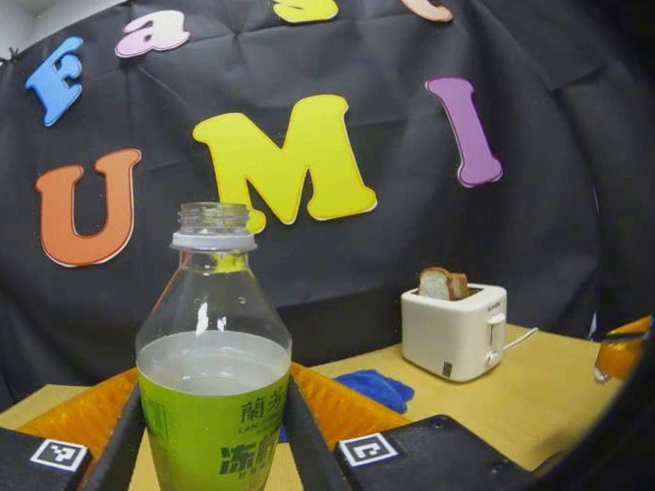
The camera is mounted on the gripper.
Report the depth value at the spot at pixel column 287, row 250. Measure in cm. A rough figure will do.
58 cm
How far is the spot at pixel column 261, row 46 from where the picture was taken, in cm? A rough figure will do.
59 cm
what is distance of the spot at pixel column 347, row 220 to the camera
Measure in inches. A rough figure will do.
24 in
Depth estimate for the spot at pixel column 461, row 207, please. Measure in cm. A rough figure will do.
67 cm
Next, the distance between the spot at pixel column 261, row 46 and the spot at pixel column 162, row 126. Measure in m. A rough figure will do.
0.33 m
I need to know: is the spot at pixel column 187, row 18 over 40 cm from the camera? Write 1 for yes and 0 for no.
1
